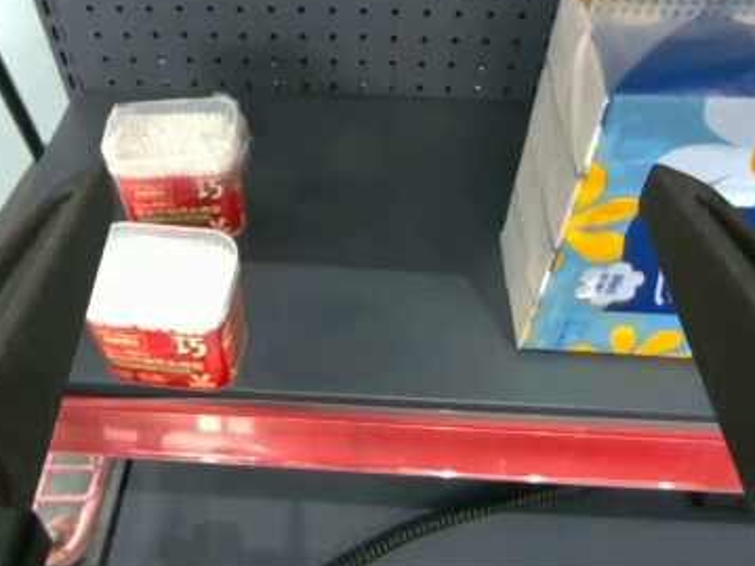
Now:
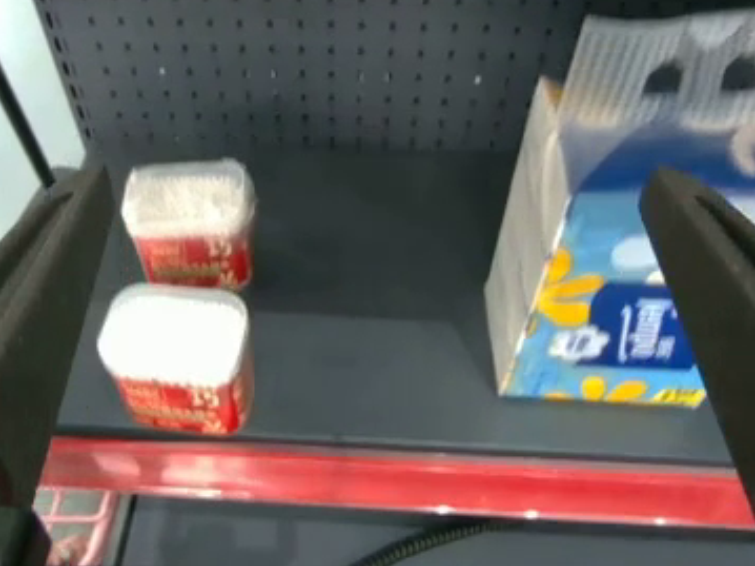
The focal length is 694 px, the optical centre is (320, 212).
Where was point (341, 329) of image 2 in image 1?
[343, 280]
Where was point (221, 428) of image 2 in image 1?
[209, 382]
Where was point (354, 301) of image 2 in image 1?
[357, 251]
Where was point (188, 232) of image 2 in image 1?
[174, 171]
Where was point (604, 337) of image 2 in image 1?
[639, 277]
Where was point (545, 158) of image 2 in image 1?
[576, 63]
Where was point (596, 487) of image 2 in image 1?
[625, 448]
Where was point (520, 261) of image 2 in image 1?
[544, 188]
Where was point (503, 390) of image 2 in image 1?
[523, 342]
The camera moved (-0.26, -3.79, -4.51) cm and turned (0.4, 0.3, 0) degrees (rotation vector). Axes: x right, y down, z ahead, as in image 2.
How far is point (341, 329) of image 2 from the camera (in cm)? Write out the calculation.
In image 1: (343, 280)
Lens distortion: small
With the camera's turn undone = (343, 280) rotated by (-0.4, -0.3, 0) degrees = (339, 285)
Disparity in y = 285 − 329 = -44 px
Pixels from centre = 285 − 212 = 73 px
Depth = (focal length × move down − pixels from centre × move ahead) ÷ disparity = (694 × (-3.79) − 73 × (-4.51)) ÷ (-44) = (-2630.26 − (-329.23)) ÷ (-44) = -2301.03 ÷ (-44) = 52.3 cm
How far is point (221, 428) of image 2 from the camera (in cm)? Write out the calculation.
In image 1: (209, 382)
Lens distortion: small
With the camera's turn undone = (209, 382) rotated by (-0.4, -0.3, 0) degrees = (205, 387)
Disparity in y = 387 − 428 = -41 px
Pixels from centre = 387 − 212 = 175 px
Depth = (focal length × move down − pixels from centre × move ahead) ÷ disparity = (694 × (-3.79) − 175 × (-4.51)) ÷ (-41) = (-2630.26 − (-789.25)) ÷ (-41) = -1841.01 ÷ (-41) = 44.9 cm
